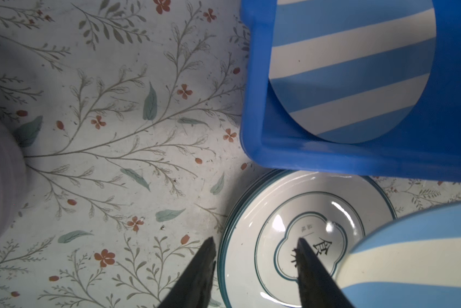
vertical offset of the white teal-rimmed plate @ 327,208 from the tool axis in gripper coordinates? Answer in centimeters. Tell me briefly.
The gripper should go 7.1 cm down.

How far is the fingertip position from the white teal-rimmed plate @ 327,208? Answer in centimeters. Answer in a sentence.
Measured from the fingertips, the white teal-rimmed plate @ 327,208 is 15.0 cm away.

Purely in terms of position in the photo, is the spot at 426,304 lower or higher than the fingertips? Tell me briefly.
The spot at 426,304 is lower in the photo.

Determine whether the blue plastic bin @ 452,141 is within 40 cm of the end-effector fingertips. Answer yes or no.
Yes

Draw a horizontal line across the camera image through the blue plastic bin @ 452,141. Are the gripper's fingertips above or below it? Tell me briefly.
In the camera image, the gripper's fingertips are below the blue plastic bin @ 452,141.

